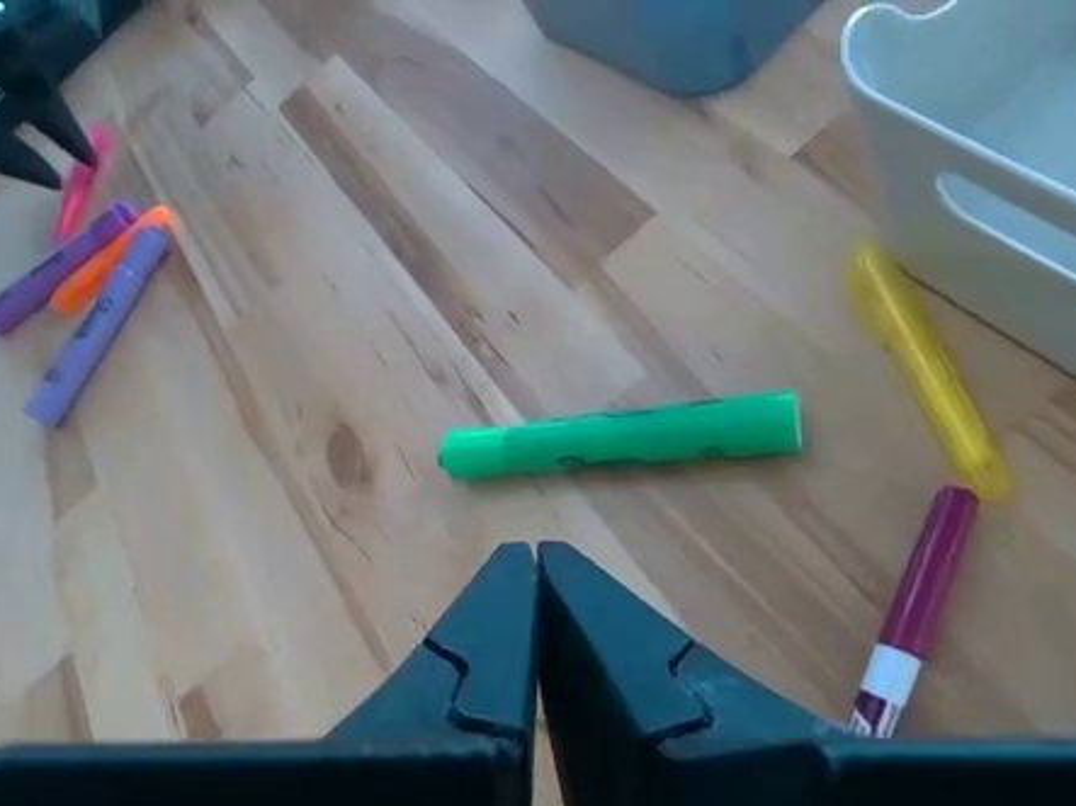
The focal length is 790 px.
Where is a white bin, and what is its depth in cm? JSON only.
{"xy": [1043, 105], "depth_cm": 24.3}
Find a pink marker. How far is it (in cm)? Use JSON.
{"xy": [907, 632], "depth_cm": 20.3}
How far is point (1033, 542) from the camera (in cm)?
20.6
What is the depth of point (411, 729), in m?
0.06
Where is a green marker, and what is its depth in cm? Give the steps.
Location: (746, 426)
Endpoints: (440, 461), (800, 421)
Size in the image = sqrt((800 - 440)**2 + (461 - 421)**2) = 362 px
Real size ~ 11.9 cm
Distance = focal length * real size / size in the image = 790 * 11.9 / 362 = 26.0 cm
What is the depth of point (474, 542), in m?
0.28
